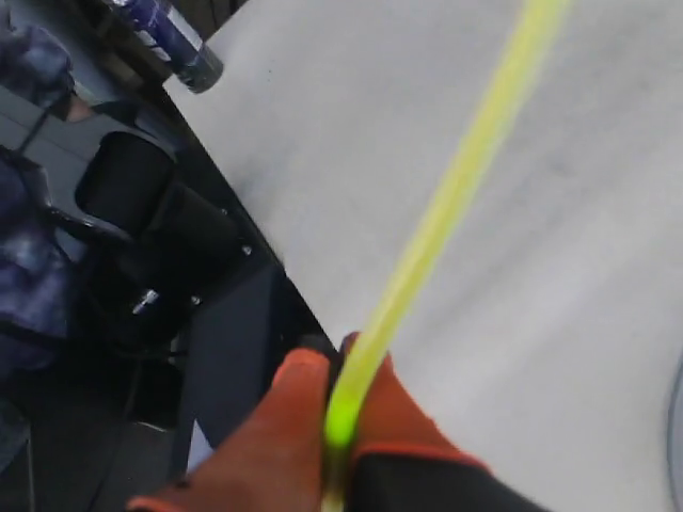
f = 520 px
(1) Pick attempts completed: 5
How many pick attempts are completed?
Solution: 5 pick attempts
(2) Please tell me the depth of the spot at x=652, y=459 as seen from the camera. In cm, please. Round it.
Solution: approx. 29 cm
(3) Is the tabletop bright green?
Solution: No, it's whitish grey.
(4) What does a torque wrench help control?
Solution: How tightly a fastener is turned.
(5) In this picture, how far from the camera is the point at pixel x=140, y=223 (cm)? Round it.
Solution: approx. 45 cm
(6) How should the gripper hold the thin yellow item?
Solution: Firmly, without crushing or bending it.
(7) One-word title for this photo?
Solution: Gripping
